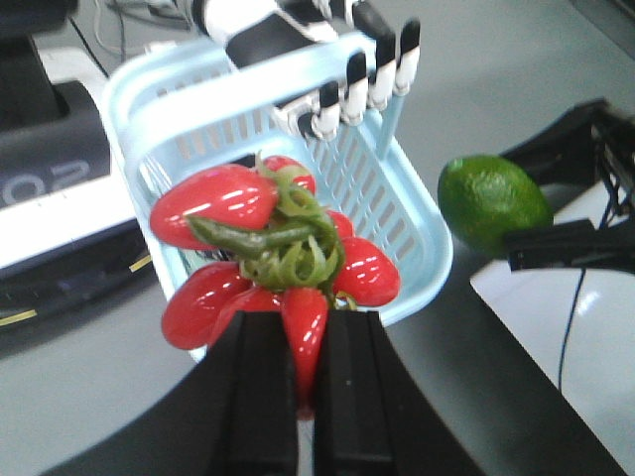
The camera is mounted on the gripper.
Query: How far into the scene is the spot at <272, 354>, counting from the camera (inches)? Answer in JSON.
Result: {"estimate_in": 4}
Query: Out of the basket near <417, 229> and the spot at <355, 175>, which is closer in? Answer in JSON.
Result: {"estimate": "basket near <417, 229>"}
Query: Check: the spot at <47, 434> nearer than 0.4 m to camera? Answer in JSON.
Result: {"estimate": false}
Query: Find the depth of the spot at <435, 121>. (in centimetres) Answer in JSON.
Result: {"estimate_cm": 182}
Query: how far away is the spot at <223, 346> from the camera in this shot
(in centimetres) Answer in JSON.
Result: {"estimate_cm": 10}
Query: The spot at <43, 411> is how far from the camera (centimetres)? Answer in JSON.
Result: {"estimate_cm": 94}
